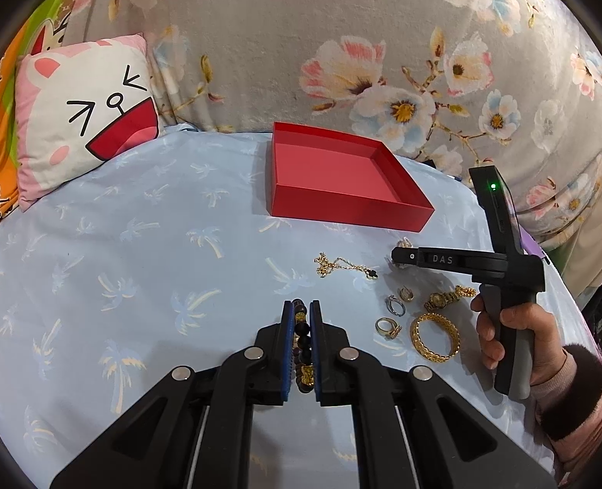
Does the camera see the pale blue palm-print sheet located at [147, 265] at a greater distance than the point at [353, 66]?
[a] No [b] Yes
[a]
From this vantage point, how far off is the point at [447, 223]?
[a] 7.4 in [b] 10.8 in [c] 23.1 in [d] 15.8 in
[d]
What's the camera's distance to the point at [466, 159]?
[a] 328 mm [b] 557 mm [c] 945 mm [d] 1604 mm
[b]
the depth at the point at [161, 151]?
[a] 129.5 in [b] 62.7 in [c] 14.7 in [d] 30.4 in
[c]
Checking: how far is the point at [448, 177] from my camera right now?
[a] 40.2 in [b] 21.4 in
[b]
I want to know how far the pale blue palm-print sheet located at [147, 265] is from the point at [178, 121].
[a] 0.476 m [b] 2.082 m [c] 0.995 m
[a]
